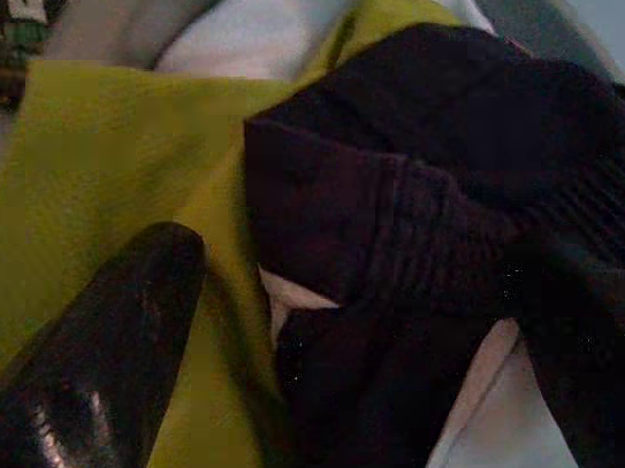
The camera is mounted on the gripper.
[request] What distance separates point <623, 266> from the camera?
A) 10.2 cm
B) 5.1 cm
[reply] A) 10.2 cm
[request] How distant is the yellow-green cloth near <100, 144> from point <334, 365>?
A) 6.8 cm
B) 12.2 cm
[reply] A) 6.8 cm
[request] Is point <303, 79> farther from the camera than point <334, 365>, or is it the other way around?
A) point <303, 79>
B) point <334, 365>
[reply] A) point <303, 79>
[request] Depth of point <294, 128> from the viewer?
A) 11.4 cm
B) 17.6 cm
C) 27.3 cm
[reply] A) 11.4 cm
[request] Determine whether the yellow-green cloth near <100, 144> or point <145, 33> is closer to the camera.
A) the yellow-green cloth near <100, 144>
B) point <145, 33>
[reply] A) the yellow-green cloth near <100, 144>
